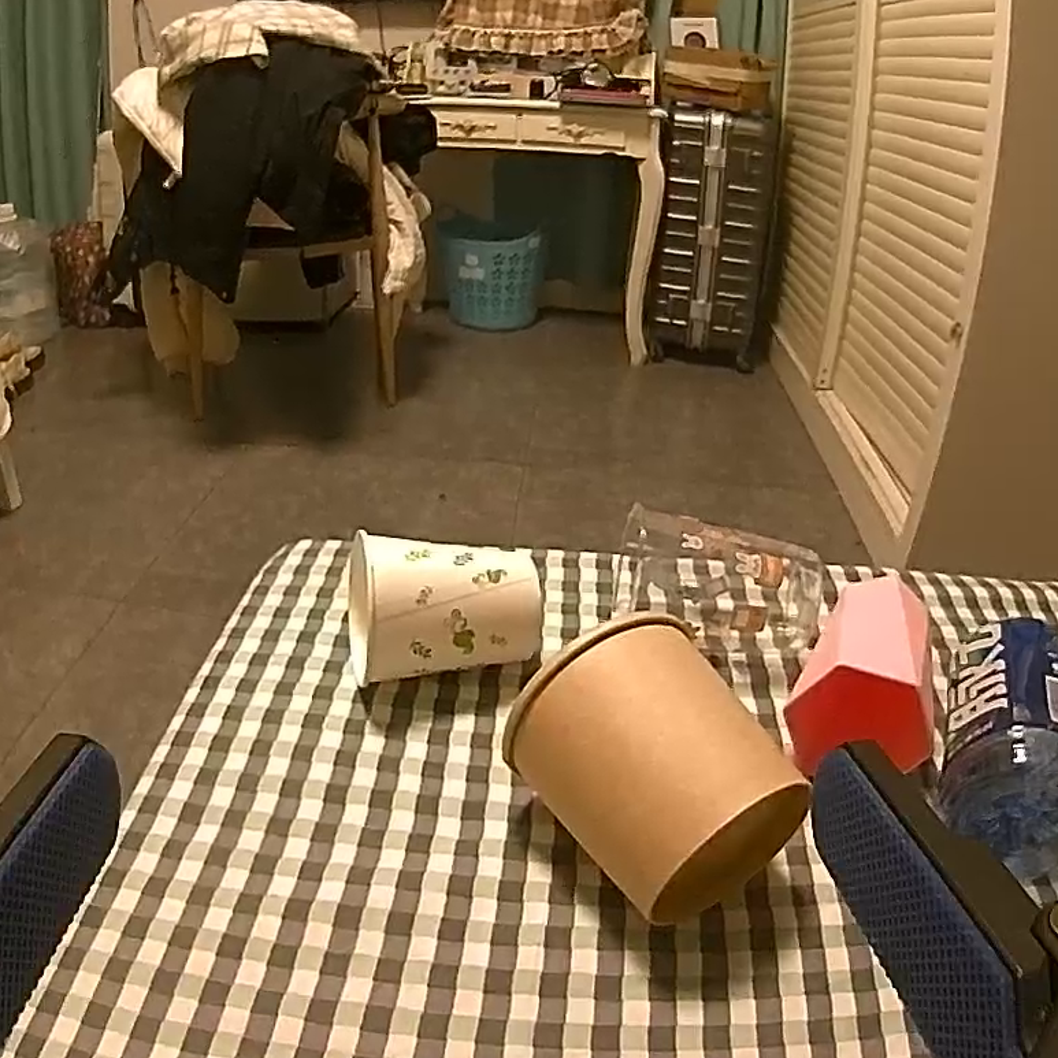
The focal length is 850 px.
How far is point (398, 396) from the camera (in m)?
2.058
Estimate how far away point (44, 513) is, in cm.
153.1
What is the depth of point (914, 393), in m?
1.365
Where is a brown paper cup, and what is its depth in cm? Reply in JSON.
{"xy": [628, 731], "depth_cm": 27.1}
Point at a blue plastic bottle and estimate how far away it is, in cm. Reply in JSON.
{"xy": [1016, 787], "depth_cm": 25.9}
